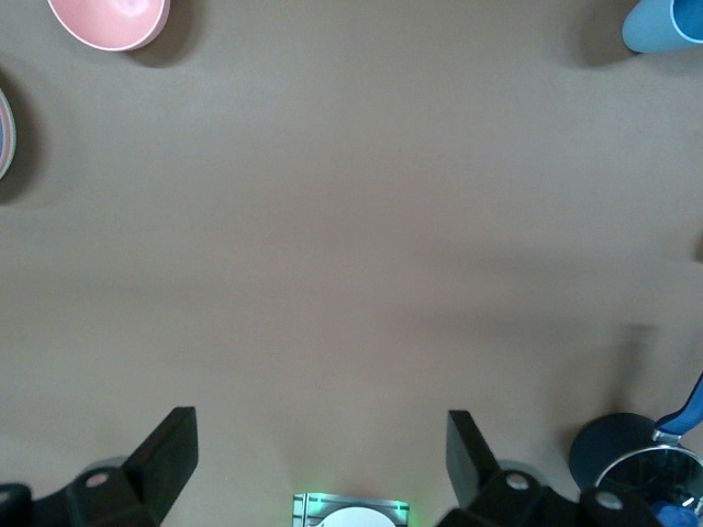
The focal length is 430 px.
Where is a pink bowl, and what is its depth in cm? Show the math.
Position in the image: (105, 24)
Endpoints: (64, 25), (163, 25)
Size in the image = 163 − 64 = 99 px
Physical size ≈ 11.4 cm
Distance from the camera = focal length × physical size ÷ size in the image = 430 × 11.4 ÷ 99 = 49.5 cm
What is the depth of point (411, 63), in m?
0.53
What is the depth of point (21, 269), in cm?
61.8
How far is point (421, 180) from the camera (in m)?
0.56
